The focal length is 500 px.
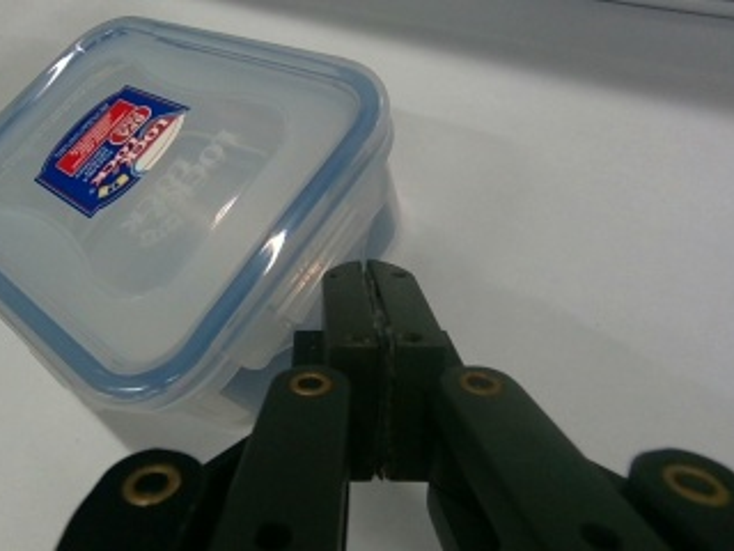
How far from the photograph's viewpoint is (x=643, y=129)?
15.0 cm

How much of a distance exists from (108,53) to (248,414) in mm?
120

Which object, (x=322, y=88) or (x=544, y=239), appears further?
(x=544, y=239)

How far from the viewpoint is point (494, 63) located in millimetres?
178

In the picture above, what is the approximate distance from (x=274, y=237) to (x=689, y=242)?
104 millimetres

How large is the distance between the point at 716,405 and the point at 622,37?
12.0 centimetres

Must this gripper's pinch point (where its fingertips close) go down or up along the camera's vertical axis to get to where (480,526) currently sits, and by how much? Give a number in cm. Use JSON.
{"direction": "down", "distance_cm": 2.3}

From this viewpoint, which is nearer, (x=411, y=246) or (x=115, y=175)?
(x=115, y=175)

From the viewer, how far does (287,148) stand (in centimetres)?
10.8

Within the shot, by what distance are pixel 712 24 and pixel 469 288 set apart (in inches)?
4.53

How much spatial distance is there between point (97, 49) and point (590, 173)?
15.7 cm

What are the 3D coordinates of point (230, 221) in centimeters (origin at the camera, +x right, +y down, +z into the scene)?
(-2.9, -1.1, 10.3)

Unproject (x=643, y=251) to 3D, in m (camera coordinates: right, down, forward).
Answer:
(0.070, -0.006, 0.132)

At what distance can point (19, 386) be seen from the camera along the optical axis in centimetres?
15.8

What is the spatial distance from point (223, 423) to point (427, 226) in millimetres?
81

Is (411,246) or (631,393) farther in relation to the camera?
(411,246)

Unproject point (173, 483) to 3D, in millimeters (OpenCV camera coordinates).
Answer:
(-21, 22, 52)

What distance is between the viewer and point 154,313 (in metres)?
0.10

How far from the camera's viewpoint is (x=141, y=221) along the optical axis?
0.11 m

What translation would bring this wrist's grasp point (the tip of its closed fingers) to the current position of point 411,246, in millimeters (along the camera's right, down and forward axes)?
(14, -15, 37)

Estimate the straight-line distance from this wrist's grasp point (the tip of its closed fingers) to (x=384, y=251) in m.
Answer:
0.04

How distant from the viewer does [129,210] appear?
0.11 meters

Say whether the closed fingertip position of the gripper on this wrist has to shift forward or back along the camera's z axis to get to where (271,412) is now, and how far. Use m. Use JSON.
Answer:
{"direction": "back", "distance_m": 0.049}

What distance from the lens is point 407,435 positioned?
7.5 centimetres

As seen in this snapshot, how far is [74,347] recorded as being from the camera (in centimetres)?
9.7
